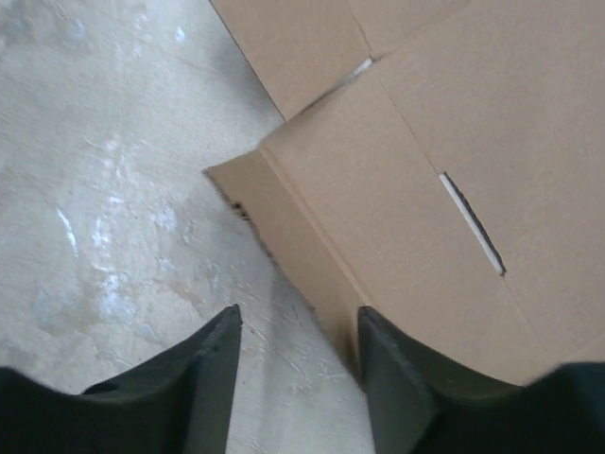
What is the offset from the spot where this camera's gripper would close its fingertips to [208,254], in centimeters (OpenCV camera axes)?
(-4.3, -1.5, 4.2)

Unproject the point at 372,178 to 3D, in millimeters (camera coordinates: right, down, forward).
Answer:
(33, -23, 193)

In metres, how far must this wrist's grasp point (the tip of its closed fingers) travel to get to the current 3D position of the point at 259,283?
0.049

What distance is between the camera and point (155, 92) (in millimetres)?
181

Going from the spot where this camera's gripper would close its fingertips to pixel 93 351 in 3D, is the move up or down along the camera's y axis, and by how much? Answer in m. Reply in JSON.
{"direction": "down", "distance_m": 0.029}

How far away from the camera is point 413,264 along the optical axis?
198mm

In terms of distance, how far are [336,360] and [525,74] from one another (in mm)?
165

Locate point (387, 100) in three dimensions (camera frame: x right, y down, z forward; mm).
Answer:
(39, -58, 190)

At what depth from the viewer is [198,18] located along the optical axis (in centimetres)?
18.0

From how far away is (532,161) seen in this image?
0.653ft

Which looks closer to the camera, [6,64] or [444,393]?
[444,393]

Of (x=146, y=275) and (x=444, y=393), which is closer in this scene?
(x=444, y=393)

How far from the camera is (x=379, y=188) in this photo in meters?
0.194

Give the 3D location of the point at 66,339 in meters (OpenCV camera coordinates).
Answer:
(-0.109, 0.052, 0.187)

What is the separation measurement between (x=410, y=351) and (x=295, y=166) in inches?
4.44

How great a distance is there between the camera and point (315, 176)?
0.190 meters

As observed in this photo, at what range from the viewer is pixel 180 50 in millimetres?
181

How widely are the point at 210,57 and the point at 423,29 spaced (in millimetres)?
98

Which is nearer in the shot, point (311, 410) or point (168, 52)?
point (168, 52)

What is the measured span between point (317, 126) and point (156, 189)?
78mm

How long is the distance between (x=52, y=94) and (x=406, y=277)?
0.180 m

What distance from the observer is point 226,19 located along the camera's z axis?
14.4cm

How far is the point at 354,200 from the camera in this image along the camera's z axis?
0.193 m

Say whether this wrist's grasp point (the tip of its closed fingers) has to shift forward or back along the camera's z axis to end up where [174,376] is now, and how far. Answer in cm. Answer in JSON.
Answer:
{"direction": "back", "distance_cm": 6.8}

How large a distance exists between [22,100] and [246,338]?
0.144m
